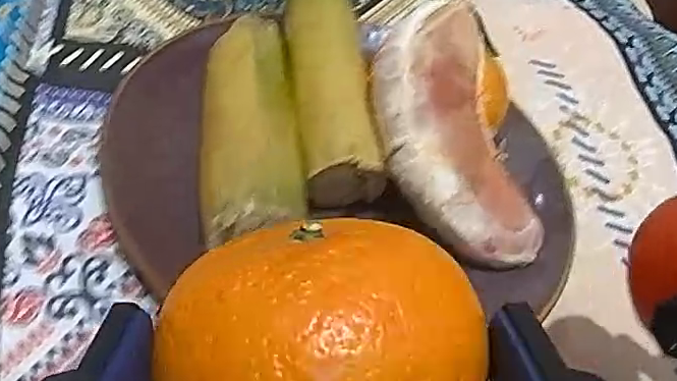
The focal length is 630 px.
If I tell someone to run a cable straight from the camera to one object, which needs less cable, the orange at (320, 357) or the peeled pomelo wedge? The orange.
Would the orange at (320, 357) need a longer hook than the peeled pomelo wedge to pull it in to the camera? No.
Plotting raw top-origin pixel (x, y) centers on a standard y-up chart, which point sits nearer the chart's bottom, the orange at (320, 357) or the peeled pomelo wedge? The peeled pomelo wedge.
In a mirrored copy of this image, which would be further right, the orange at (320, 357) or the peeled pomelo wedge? The orange.
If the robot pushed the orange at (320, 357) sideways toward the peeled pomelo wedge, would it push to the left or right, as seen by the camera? Right.
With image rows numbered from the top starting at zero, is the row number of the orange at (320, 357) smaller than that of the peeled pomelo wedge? No.
